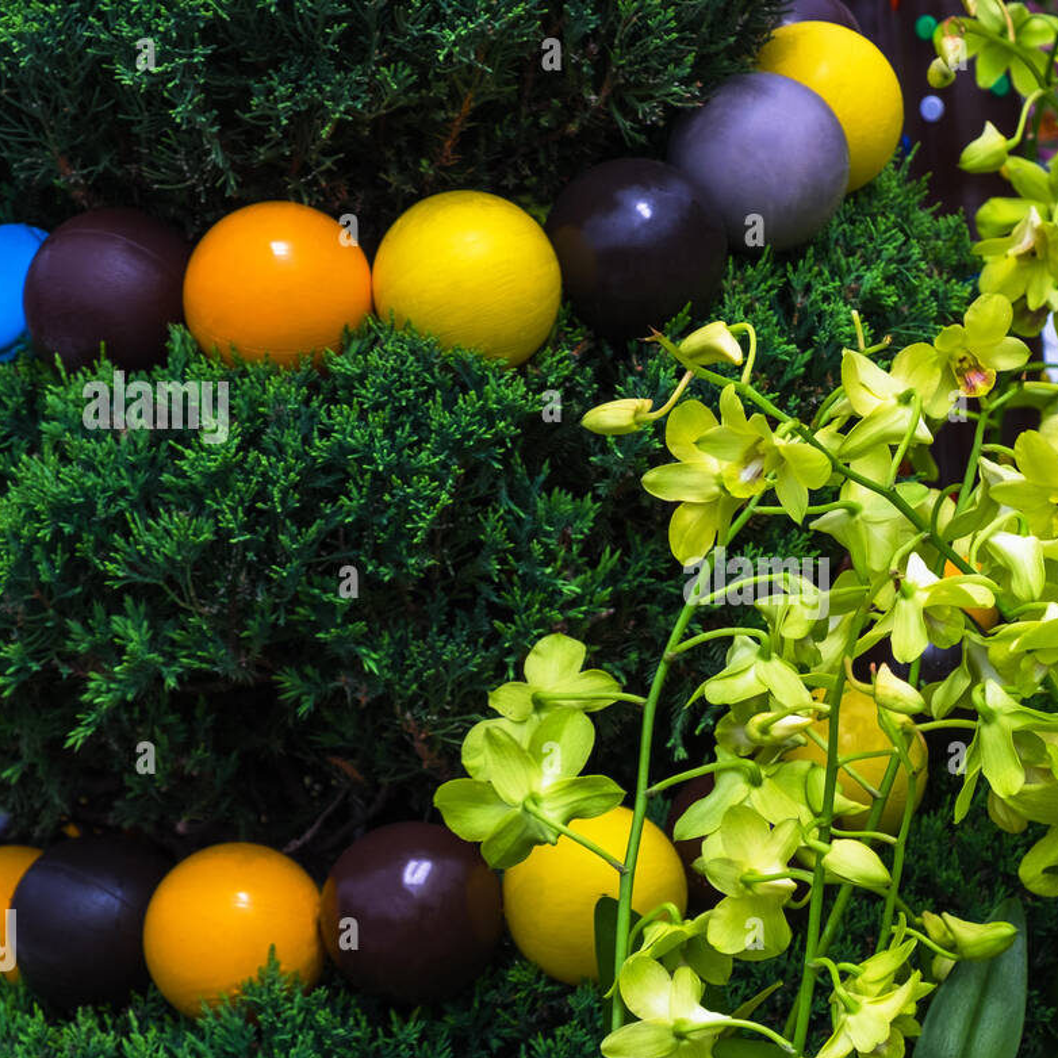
the depth at the dark purple sphere at (x=635, y=246)? -> 927 mm
What's the depth to the orange decorative ball at (x=275, y=284)? -> 911 mm
What is the depth value of the green orchid stem at (x=632, y=858)? -> 776 mm
How far is the yellow decorative ball at (x=579, y=888) from where the picture was taken? -> 922 mm
distance from camera to pixel (x=236, y=345)? -> 926 mm
What's the length of the vector from the yellow decorative ball at (x=579, y=888) to the green orchid stem at (x=632, y=858)? -> 152 mm
What is the distance between the orange decorative ball at (x=275, y=284) and the dark purple sphere at (x=635, y=246), measured point to point? -> 154 mm
